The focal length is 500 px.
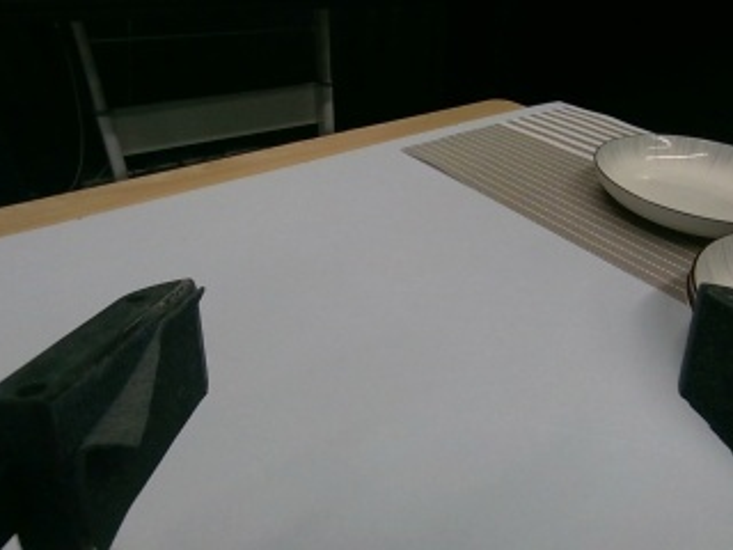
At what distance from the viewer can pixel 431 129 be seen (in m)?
0.61

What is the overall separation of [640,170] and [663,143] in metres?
0.04

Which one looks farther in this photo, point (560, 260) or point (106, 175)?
point (106, 175)

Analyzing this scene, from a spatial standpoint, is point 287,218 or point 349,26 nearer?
point 287,218

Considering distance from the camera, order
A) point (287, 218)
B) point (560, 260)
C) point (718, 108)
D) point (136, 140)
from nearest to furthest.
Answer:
point (560, 260) < point (287, 218) < point (718, 108) < point (136, 140)

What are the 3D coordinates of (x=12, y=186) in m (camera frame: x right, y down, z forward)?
(-1.006, -0.251, 1.466)

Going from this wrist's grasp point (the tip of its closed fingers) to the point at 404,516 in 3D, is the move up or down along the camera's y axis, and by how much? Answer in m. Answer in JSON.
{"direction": "down", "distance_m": 0.091}

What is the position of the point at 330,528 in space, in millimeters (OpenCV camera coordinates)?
(-14, 101, 198)

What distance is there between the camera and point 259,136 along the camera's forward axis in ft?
5.97

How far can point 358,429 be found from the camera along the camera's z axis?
0.24 m

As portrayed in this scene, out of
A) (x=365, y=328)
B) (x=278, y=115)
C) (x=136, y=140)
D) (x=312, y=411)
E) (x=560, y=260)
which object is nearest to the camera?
(x=312, y=411)

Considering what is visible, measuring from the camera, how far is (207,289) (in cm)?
32.7

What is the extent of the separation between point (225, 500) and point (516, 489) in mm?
123

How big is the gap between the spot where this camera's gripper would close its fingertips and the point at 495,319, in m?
0.20

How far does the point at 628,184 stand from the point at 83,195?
506mm

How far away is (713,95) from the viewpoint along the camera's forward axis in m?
0.79

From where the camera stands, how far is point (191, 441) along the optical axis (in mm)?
231

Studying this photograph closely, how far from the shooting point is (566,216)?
0.41 meters

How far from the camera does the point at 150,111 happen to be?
158.9 centimetres

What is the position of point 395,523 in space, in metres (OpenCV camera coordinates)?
(0.012, 0.100, 0.199)

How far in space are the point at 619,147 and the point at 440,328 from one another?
0.32 meters

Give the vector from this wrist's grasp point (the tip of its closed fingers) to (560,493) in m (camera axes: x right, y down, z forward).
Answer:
(0.067, 0.087, 0.096)

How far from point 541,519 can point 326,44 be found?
178.8 cm

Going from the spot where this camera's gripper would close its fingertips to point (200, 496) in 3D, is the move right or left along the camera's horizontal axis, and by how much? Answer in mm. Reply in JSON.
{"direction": "left", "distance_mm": 85}

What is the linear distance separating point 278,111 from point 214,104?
0.23 metres

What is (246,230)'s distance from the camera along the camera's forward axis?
0.39 metres

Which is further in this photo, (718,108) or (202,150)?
(202,150)
